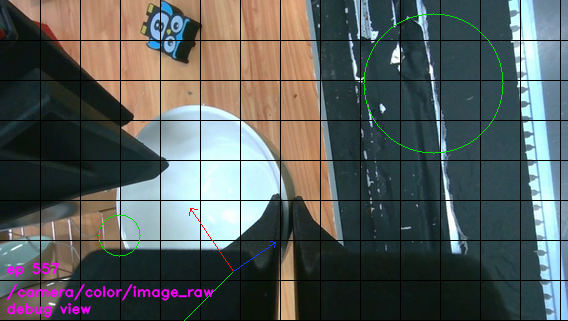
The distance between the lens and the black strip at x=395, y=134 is 24.4cm.
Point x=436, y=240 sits 23.6cm from the camera.
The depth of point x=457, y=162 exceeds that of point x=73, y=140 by 11.3cm.
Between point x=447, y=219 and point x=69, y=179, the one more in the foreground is point x=69, y=179.
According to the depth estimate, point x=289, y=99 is 28.4cm from the camera.
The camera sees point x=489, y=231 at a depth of 21.8cm.
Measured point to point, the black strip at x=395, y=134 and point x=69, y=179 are 22.3cm apart.
